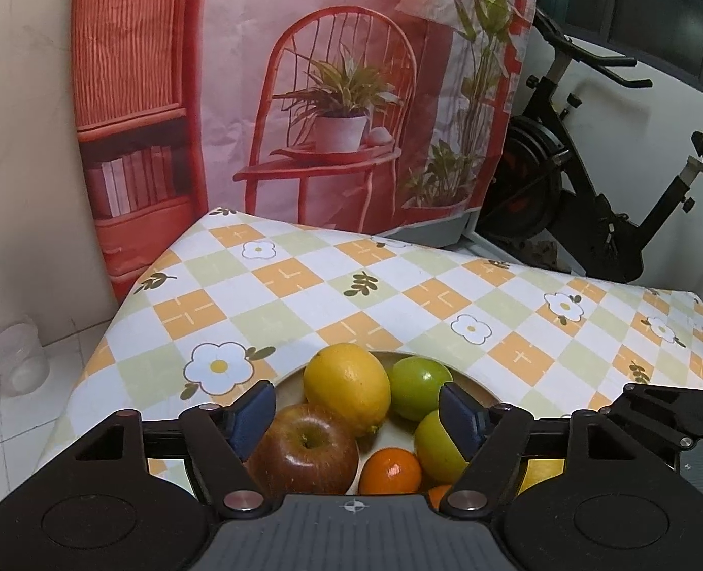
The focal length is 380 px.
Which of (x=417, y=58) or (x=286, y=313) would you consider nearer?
(x=286, y=313)

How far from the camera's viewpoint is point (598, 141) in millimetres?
1216

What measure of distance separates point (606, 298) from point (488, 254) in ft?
3.120

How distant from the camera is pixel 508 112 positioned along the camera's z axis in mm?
1134

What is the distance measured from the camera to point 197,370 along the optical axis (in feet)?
0.914

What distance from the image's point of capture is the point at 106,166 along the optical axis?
1.646 feet

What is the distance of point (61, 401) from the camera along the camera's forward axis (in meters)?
0.735

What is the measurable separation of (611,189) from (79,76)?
1672mm

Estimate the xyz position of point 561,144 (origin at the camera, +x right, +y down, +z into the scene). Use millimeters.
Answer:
(736, -503, 1129)

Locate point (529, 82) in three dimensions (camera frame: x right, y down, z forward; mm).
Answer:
(642, -745, 1133)

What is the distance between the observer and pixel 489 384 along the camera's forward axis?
0.305 m

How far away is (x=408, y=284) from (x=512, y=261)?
1.063 metres

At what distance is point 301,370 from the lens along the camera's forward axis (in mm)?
262

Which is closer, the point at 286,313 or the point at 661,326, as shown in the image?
the point at 286,313

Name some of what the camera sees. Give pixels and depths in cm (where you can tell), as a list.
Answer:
- checked tablecloth (343,290): 38.8 cm
- exercise bike (592,199)
- plastic jar (21,362)
- red apple (305,456): 17.6 cm
- printed backdrop (312,82): 67.5 cm

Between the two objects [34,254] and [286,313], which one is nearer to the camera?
[286,313]

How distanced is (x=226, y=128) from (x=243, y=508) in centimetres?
68.3

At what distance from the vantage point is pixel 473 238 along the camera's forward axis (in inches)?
55.20
